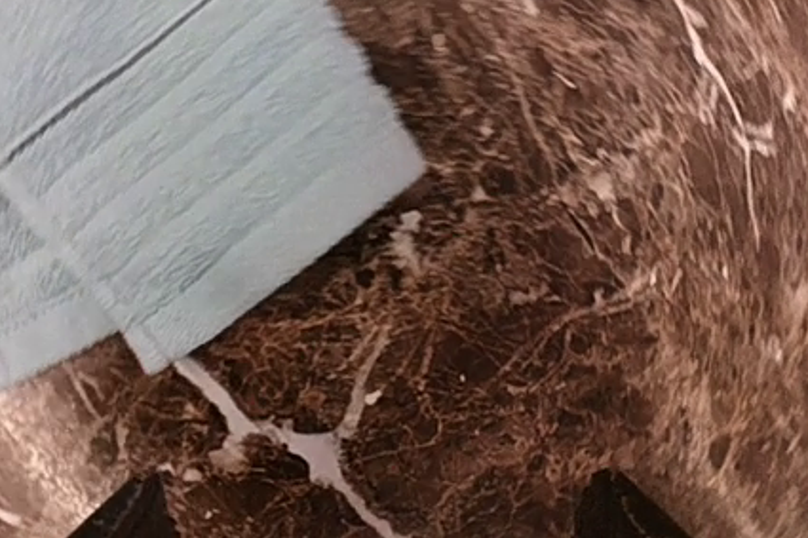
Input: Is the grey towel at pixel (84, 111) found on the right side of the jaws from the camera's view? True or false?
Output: False
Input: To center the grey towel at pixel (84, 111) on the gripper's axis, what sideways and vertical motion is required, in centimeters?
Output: Left by 8 centimeters and up by 3 centimeters
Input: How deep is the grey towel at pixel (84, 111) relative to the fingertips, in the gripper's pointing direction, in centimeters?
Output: 9 centimeters
